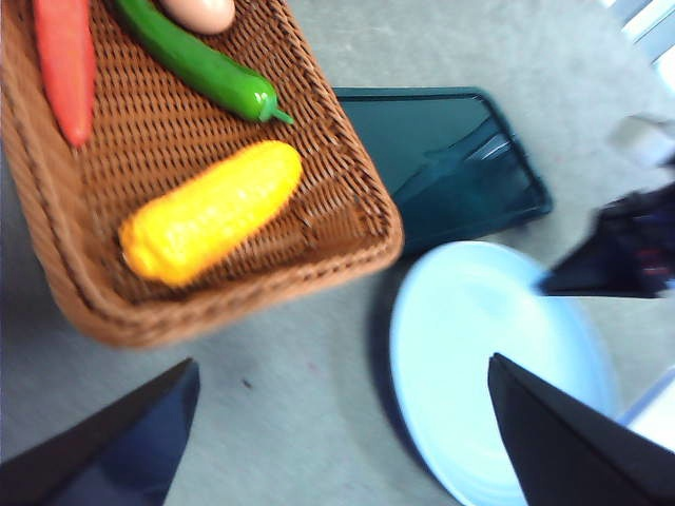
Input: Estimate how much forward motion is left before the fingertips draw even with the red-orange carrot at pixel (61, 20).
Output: 0.202 m.
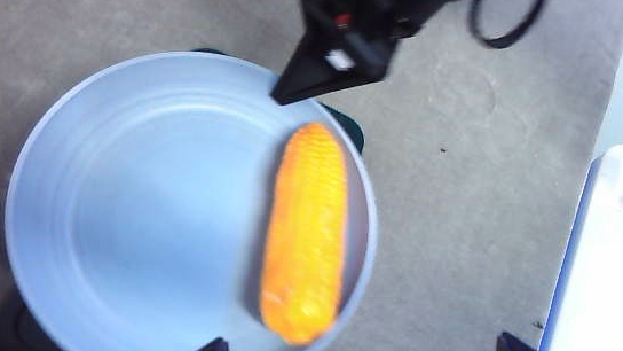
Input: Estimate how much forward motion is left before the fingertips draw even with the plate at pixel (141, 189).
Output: 0.210 m.
